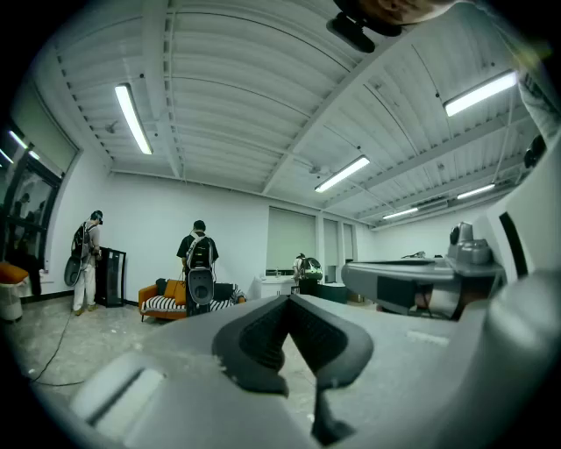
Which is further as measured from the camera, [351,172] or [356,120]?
[351,172]

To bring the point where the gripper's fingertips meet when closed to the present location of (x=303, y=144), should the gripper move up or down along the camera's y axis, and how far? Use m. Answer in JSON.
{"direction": "up", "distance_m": 1.127}

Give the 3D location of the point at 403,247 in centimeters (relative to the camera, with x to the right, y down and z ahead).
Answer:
(381.4, 64.2, 336.2)

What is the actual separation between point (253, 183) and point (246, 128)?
4.478 ft

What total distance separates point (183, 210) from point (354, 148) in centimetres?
318.3

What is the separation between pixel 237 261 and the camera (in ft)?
8.175

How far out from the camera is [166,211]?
206.7 cm

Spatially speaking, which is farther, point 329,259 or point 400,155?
point 329,259

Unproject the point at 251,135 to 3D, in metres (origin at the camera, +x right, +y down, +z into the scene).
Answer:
(-0.453, -1.266, 1.573)

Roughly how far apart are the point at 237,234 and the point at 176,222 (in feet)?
4.072

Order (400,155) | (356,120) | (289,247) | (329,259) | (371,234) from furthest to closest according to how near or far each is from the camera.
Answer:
(371,234), (329,259), (289,247), (400,155), (356,120)

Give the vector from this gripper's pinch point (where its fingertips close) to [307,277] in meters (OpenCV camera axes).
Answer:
(0.337, 0.697, 1.791)

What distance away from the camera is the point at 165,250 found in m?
1.947

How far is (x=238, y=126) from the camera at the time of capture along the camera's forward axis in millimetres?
1425

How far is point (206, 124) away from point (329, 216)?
357.7cm

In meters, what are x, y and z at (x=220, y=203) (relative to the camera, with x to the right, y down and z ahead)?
(-1.322, -0.494, 2.568)

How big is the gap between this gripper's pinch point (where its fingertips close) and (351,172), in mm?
2129

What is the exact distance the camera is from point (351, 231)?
4267 millimetres

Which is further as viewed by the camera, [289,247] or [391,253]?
[391,253]

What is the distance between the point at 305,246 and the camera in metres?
3.347

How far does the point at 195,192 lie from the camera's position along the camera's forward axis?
2372 millimetres

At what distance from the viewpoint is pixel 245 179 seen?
261.4 cm

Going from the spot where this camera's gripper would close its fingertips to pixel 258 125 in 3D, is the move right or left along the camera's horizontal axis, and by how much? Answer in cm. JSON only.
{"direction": "left", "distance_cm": 34.1}

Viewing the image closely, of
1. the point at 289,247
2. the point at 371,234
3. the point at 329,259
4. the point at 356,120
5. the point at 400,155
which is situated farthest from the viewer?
the point at 371,234

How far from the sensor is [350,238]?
4.175 m

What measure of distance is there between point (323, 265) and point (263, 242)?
1751mm

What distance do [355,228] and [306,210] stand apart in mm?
1986
